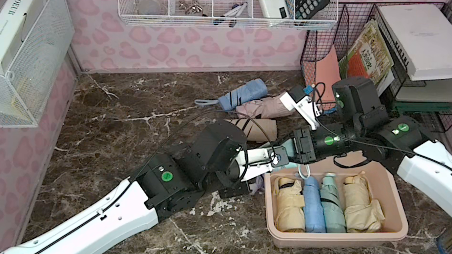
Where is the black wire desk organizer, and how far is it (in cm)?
(437, 104), 99.2 cm
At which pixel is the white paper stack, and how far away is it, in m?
(430, 47), 0.943 m
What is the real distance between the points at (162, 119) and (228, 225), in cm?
39.4
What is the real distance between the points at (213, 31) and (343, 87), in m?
0.650
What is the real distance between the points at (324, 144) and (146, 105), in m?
0.675
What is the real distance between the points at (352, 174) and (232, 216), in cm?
32.7
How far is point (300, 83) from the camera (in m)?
1.190
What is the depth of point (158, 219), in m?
0.491
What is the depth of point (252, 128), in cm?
98.5
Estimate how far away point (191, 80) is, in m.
1.212
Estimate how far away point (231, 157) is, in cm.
53.7
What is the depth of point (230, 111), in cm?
111.8
